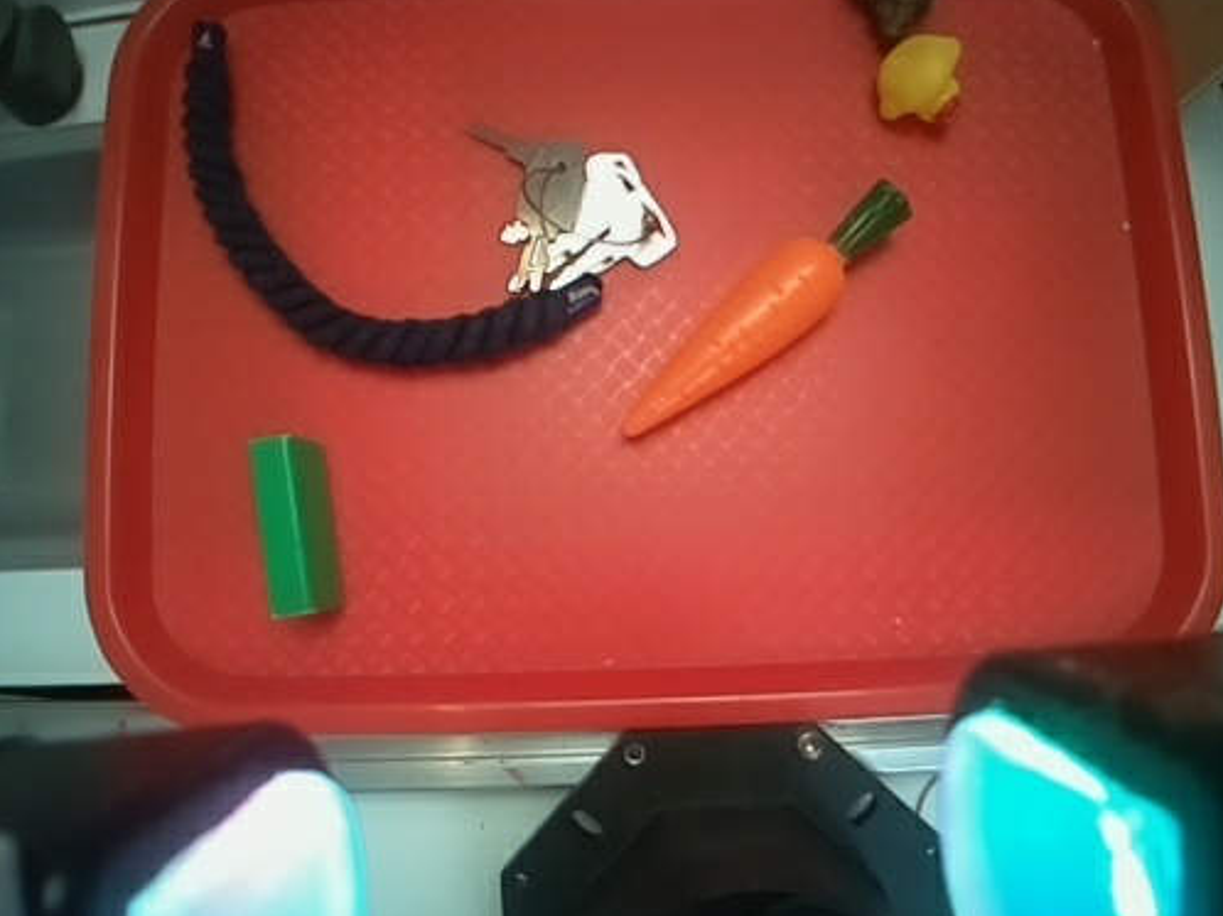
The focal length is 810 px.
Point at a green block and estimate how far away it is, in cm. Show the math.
Position in the image: (293, 526)
Edge pixels: (284, 434), (306, 615)
Size in the image = √((306 - 284)² + (615 - 434)²) = 182 px
Physical size ≈ 6.1 cm
Depth = focal length × physical size / size in the image = 810 × 6.1 / 182 = 27.1 cm
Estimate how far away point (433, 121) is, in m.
0.30
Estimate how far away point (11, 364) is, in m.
0.30
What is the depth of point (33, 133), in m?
0.31
